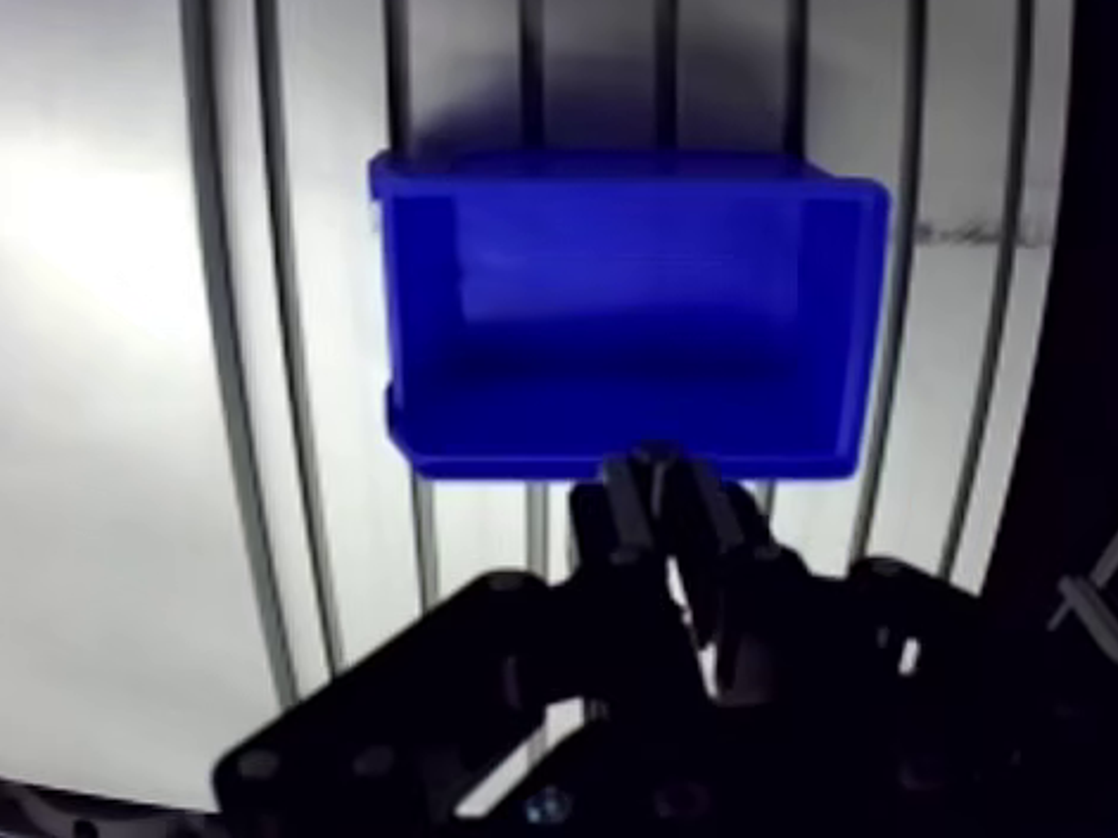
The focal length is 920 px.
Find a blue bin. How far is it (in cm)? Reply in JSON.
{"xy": [634, 293], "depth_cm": 35.2}
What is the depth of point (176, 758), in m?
0.458
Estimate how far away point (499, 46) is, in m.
0.319
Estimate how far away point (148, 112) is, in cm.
32.1
